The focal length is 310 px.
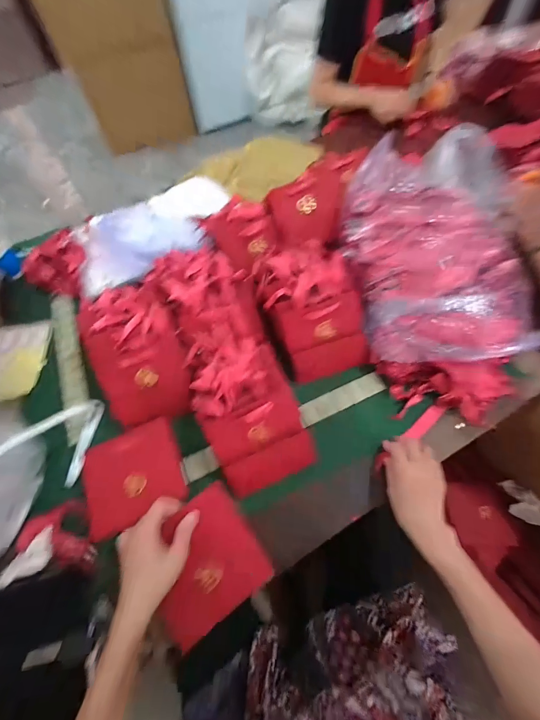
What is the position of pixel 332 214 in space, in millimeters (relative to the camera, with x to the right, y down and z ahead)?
(147, -342, 737)

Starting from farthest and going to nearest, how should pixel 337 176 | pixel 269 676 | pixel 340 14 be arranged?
1. pixel 340 14
2. pixel 337 176
3. pixel 269 676

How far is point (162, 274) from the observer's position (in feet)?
2.102

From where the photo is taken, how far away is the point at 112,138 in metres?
2.108

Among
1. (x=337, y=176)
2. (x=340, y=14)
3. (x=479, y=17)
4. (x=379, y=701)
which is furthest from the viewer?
(x=479, y=17)

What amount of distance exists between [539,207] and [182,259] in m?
0.776

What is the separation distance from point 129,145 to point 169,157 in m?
0.349

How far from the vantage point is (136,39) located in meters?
1.829

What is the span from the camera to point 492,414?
20.55 inches

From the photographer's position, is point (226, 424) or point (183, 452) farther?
point (183, 452)

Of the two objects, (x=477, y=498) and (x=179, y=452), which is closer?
(x=179, y=452)

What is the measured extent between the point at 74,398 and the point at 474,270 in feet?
2.478

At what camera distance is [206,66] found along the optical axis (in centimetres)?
180.3

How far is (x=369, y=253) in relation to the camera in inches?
23.43

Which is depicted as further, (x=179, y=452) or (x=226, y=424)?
(x=179, y=452)

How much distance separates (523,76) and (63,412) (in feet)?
4.693

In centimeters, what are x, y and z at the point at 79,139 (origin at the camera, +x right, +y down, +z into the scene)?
(-117.1, -135.6, 193.2)

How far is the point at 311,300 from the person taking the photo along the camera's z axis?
0.541 m

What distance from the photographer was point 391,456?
1.600 ft

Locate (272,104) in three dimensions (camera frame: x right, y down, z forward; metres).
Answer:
(0.017, -1.550, 1.900)

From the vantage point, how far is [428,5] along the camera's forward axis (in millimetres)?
859

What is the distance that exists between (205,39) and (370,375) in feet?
7.134

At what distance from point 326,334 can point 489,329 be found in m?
0.249
